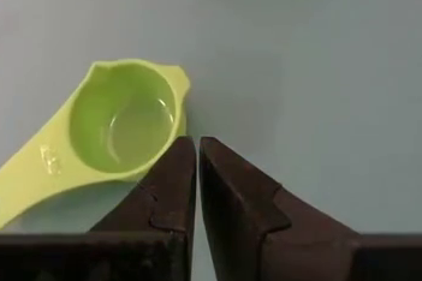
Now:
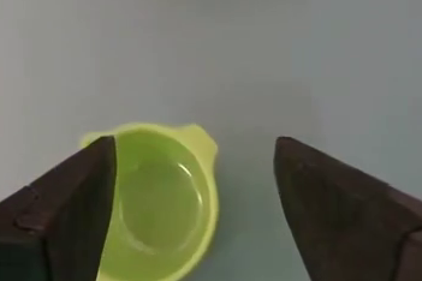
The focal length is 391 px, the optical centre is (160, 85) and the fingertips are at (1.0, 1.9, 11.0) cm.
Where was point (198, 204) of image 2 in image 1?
[167, 124]
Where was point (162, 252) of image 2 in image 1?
[125, 162]
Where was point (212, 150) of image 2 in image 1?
[185, 86]
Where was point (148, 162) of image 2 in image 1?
[137, 95]
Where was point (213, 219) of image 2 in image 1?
[172, 137]
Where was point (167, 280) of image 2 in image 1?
[124, 174]
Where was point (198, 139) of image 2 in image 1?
[177, 77]
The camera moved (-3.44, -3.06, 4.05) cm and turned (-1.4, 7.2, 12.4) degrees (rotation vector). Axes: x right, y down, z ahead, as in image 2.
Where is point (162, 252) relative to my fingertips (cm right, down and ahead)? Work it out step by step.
Same point in image 1: (125, 162)
Lens distortion: small
With the camera's turn undone = (125, 162) rotated by (1.4, -7.2, -12.4) degrees = (92, 164)
Disparity in y = 164 - 252 = -88 px
Pixels from centre = 164 - 85 = 79 px
Depth = (focal length × move down - pixels from centre × move ahead) / disparity = (391 × (-3.06) - 79 × 4.05) / (-88) = (-1196.46 - 319.95) / (-88) = -1516.41 / (-88) = 17.2 cm
Right of the camera = (x - centre x) × depth / focal length = (162 - 160) × 17.2 / 391 = 0.1 cm
Down from the camera = (y - centre y) × depth / focal length = (252 - 85) × 17.2 / 391 = 7.3 cm
Offset = (right, down, depth) - fingertips = (0.1, 7.3, 17.2) - (1.0, 1.9, 11.0) = (-0.9, 5.4, 6.2) cm
Is that point where the fingertips would close? no
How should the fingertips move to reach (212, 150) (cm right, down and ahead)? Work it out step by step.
Same point in image 1: (185, 86)
Lens distortion: small
With the camera's turn undone = (185, 86) rotated by (1.4, -7.2, -12.4) degrees = (135, 76)
Disparity in x = 135 - 212 = -77 px
Pixels from centre = 135 - 160 = -25 px
Depth = (focal length × move right - pixels from centre × move ahead) / disparity = (391 × (-3.44) - (-25) × 4.05) / (-77) = (-1345.04 - (-101.25)) / (-77) = -1243.79 / (-77) = 16.2 cm
Right of the camera = (x - centre x) × depth / focal length = (212 - 160) × 16.2 / 391 = 2.2 cm
Down from the camera = (y - centre y) × depth / focal length = (150 - 85) × 16.2 / 391 = 2.7 cm
Offset = (right, down, depth) - fingertips = (2.2, 2.7, 16.2) - (1.0, 1.9, 11.0) = (1.2, 0.8, 5.2) cm
Is that point where the fingertips would close? no
